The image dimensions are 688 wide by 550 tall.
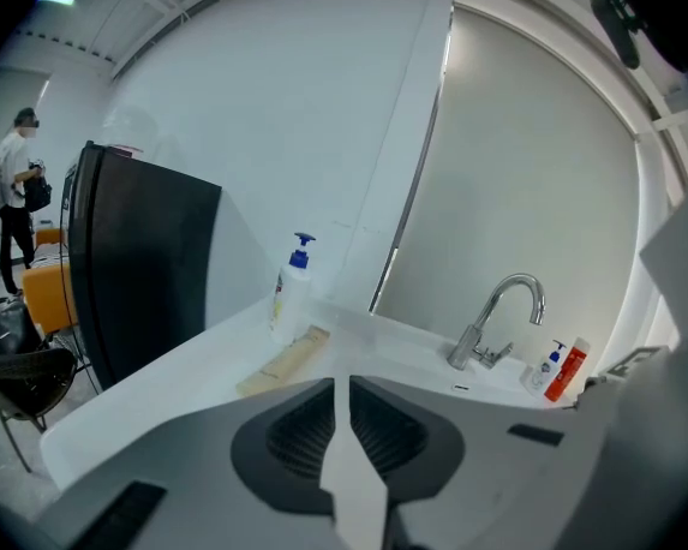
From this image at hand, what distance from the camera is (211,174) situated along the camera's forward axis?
468 millimetres

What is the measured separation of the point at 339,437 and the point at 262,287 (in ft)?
1.40

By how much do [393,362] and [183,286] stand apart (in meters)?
0.60

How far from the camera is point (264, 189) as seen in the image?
0.45 m

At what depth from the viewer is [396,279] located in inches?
23.02

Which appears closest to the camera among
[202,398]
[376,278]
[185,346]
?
[202,398]

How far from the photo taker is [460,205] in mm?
524

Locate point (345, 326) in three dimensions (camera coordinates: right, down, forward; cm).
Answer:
(0.3, 12.4, 42.7)

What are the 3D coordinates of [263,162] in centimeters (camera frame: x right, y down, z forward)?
(-22.1, -31.5, 43.9)

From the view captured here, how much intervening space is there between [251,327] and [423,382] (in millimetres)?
352

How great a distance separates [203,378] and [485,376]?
593mm

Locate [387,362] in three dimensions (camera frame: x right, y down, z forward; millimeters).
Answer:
(90, 179, 344)

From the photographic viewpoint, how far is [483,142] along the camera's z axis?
47.5 centimetres

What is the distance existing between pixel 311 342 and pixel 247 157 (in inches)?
20.95

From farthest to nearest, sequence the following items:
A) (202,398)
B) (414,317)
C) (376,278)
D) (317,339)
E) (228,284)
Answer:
1. (414,317)
2. (228,284)
3. (376,278)
4. (317,339)
5. (202,398)

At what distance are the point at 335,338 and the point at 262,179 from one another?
45.6 cm

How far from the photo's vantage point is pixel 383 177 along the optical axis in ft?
1.31

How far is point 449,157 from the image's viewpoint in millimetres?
509

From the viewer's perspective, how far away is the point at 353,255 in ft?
1.43

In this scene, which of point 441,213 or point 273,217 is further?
point 441,213

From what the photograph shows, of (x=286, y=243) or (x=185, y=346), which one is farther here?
(x=286, y=243)

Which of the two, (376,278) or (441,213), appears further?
(441,213)

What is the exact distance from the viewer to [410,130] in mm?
372
